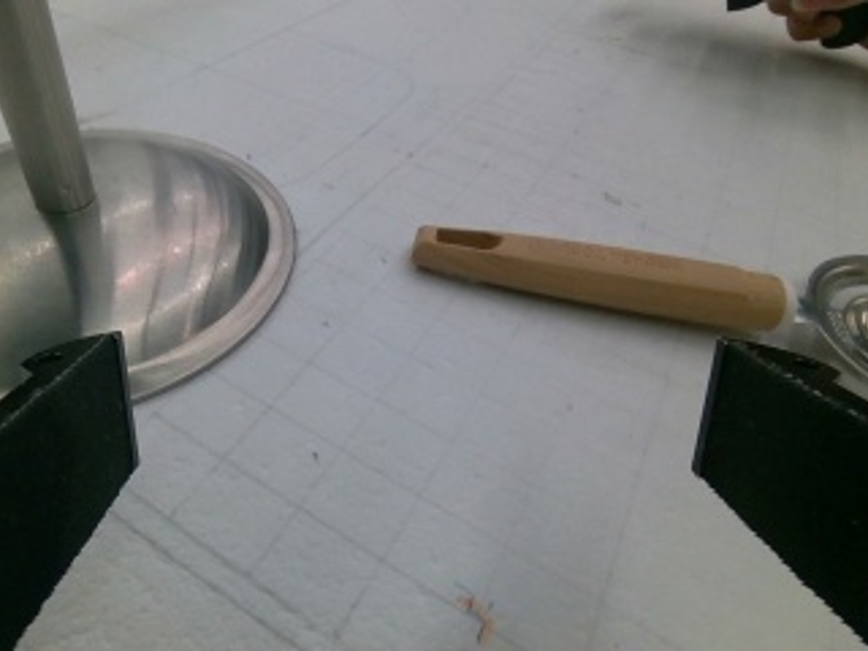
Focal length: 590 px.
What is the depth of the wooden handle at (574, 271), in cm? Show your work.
Real span ≈ 12.5 cm
Endpoints: (416, 245), (791, 307)
Span in the image = √((791 - 416)² + (307 - 245)²) = 380 px
Depth = focal length × real span / span in the image = 590 × 12.5 / 380 = 19.4 cm
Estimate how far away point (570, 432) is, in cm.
16.5
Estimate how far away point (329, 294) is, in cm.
19.8
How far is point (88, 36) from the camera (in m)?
0.347
